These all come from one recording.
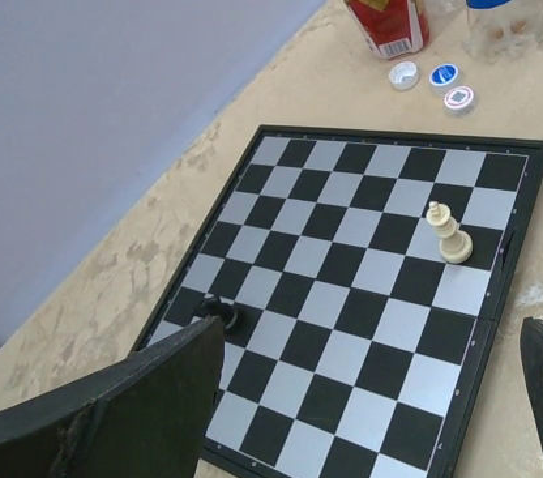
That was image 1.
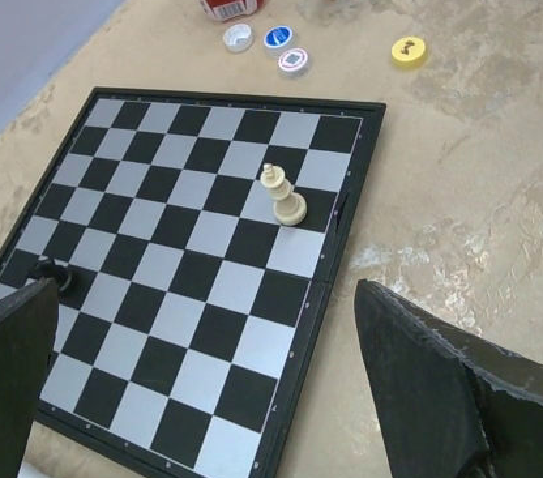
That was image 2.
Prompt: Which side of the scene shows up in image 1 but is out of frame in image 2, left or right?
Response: left

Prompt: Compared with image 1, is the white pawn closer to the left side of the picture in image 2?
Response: yes

